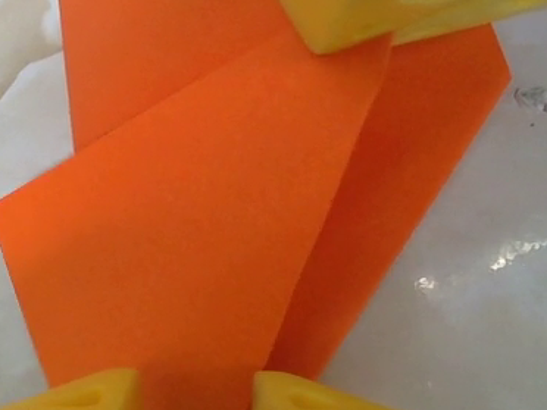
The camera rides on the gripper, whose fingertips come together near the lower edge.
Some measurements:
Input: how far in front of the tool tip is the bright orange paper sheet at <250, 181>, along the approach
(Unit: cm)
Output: 3.7
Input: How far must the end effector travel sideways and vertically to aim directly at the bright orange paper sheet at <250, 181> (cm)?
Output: right: 1.1 / up: 2.1
